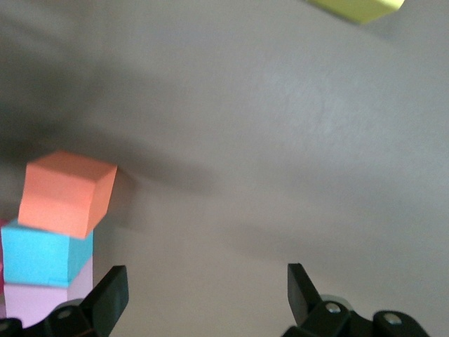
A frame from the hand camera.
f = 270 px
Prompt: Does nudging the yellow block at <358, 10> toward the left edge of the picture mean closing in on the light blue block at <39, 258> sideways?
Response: Yes

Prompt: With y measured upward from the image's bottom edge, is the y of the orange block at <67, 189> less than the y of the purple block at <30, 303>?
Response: No

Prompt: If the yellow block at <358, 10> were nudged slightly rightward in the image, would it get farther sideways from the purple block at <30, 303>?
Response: Yes

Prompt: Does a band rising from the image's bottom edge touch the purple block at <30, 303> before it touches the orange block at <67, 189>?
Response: Yes

